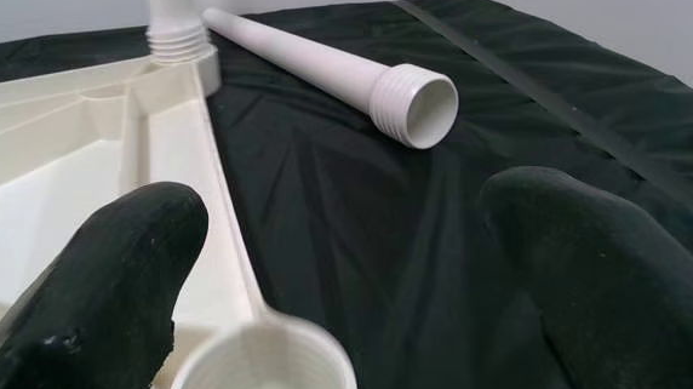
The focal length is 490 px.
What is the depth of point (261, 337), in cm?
18.2
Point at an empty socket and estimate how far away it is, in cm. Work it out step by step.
Location: (263, 388)
Opposite edges: (176, 376), (354, 376)
Size in pixels = 354 - 176 = 178 px
True size ≈ 6.1 cm
Distance = focal length × true size / size in pixels = 490 × 6.1 / 178 = 16.8 cm
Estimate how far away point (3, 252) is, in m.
0.273
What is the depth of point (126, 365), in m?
0.068
